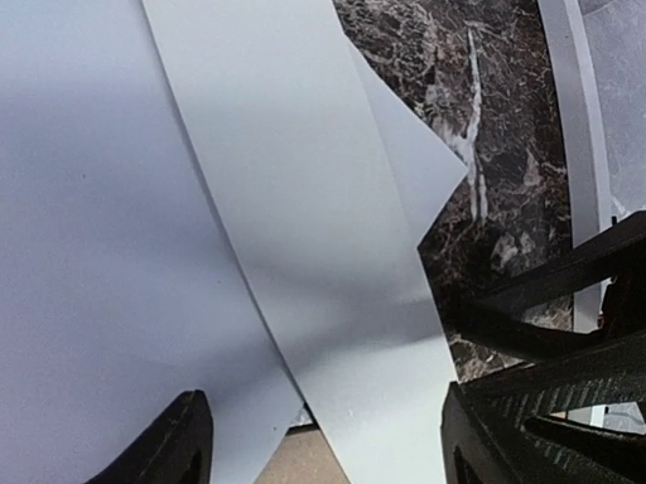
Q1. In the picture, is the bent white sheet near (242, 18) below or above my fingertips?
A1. above

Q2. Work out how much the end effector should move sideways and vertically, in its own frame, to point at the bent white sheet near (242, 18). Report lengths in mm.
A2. 22 millimeters left, then 83 millimeters up

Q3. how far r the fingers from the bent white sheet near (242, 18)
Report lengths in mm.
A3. about 101 millimeters

